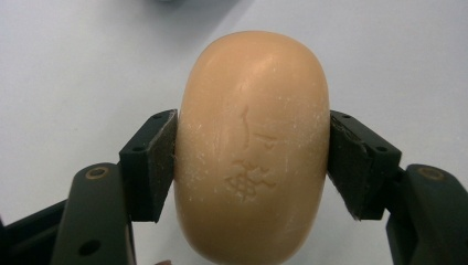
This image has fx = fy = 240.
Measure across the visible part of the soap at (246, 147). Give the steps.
Real span ≈ 5.6 cm
Endpoints: (175, 143), (326, 153)
Span in pixels = √((326 − 175)² + (153 − 143)²) = 151 px
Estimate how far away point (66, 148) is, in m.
0.169
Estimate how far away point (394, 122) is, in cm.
17.1
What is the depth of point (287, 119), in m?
0.081
